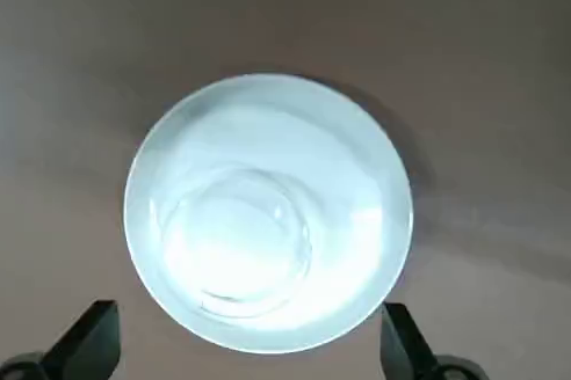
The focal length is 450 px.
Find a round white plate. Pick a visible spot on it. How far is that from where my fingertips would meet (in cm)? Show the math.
Where the fingertips would meet: pixel (253, 309), depth ≈ 15.6 cm
Round white plate: pixel (268, 210), depth ≈ 31.0 cm
Forward = object depth − fingertip depth = 31.0 − 15.6 = 15.4 cm
Right of the fingertips ≈ 0.3 cm
Down from the fingertips ≈ -1.9 cm
Straight-line distance = √(forward² + right² + down²) = √(15.4² + 0.3² + (-1.9)²) = 15.5 cm
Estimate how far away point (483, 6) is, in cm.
28.4
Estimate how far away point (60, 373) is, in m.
0.106
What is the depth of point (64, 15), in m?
0.297
